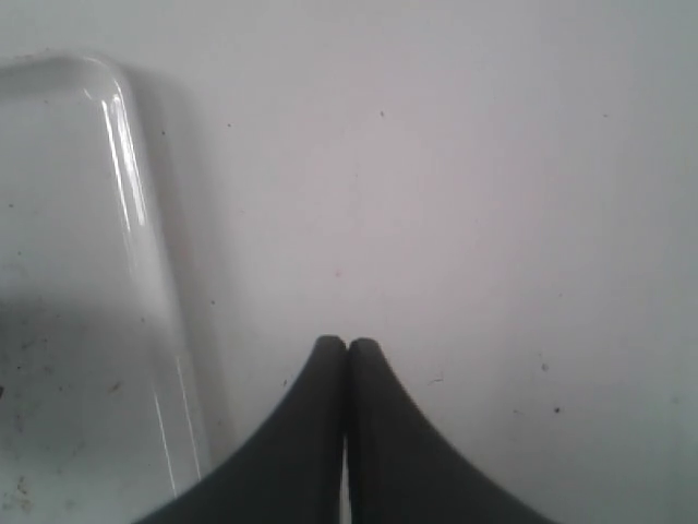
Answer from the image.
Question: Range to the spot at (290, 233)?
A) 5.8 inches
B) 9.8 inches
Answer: B)

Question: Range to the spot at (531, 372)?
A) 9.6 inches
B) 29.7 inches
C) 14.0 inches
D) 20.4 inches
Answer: A)

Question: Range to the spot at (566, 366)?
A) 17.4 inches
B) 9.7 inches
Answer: B)

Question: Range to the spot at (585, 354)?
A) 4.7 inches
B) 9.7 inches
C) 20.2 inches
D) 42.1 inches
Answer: B)

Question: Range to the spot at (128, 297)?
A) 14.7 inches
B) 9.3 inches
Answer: B)

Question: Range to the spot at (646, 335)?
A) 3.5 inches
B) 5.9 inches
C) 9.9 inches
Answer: C)

